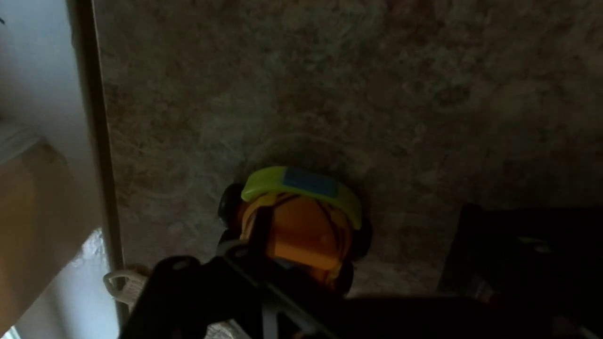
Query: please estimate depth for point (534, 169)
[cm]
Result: 19.7 cm
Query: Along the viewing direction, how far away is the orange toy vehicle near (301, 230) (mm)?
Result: 179 mm
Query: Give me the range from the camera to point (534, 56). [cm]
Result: 16.4 cm
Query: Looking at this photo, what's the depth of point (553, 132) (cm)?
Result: 18.4 cm
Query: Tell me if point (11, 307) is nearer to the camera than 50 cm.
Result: yes
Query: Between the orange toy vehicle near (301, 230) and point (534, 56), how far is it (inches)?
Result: 5.5 in
